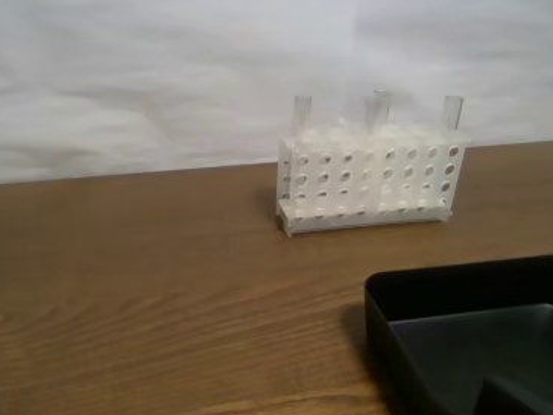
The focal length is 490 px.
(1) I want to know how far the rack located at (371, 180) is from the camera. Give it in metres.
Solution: 0.498 metres
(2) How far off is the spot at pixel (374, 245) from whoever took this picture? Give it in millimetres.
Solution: 492 millimetres
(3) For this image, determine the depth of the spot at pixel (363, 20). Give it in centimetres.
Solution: 61.5 centimetres
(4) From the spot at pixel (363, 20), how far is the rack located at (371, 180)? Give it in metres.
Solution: 0.232 metres
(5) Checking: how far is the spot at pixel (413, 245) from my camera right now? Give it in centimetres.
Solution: 49.6 centimetres
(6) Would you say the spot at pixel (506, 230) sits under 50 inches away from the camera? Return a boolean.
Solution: true
